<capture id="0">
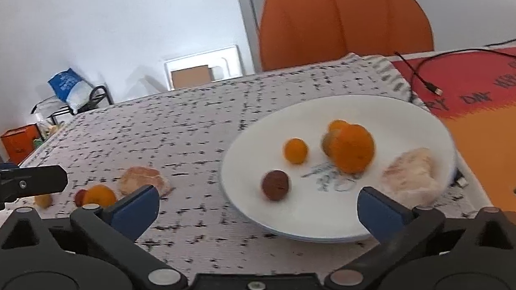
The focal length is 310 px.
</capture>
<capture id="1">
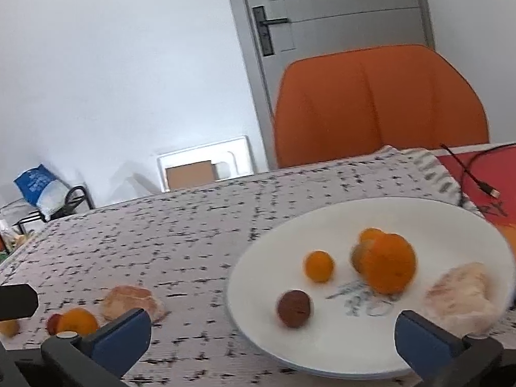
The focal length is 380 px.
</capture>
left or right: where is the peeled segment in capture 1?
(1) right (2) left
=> (1)
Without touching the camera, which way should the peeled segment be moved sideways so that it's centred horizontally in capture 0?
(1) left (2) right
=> (1)
